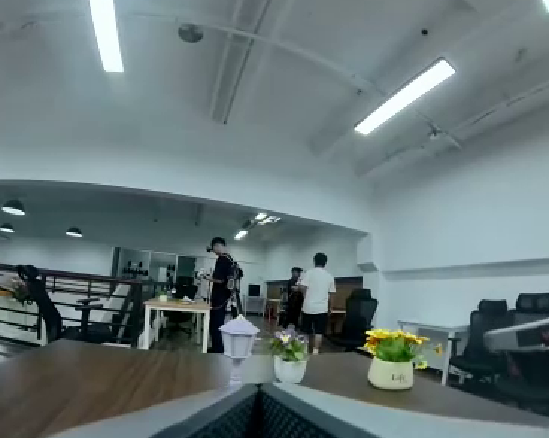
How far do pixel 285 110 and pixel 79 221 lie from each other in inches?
179.79

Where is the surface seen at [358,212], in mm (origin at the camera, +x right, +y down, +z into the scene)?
(1377, -136, 3652)

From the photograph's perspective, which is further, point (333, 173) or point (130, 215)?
point (130, 215)

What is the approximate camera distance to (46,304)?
4.201 ft

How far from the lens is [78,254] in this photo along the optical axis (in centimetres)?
366.9

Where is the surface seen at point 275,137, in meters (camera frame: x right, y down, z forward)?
(0.023, -1.246, 3.450)

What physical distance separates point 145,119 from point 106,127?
54.0cm

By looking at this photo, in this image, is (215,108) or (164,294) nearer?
(164,294)

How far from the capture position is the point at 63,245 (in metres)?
3.58

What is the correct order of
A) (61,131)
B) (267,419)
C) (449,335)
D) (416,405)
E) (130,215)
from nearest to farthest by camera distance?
(267,419) < (416,405) < (449,335) < (61,131) < (130,215)

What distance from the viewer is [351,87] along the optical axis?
8.367 ft

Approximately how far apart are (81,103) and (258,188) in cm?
284.4

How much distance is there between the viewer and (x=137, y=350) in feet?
1.96

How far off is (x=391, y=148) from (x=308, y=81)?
1569mm

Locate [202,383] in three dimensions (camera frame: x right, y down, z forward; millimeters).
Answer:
(-176, 406, 439)

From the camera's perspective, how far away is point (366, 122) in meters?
2.31

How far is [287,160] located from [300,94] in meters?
0.97

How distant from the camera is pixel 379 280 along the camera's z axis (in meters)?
3.31

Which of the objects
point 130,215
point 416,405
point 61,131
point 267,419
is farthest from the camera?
point 130,215

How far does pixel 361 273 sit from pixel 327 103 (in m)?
2.67

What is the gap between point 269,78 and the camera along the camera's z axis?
8.387 feet

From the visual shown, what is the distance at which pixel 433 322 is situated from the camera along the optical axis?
95.03 inches

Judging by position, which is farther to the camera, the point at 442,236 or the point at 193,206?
the point at 193,206
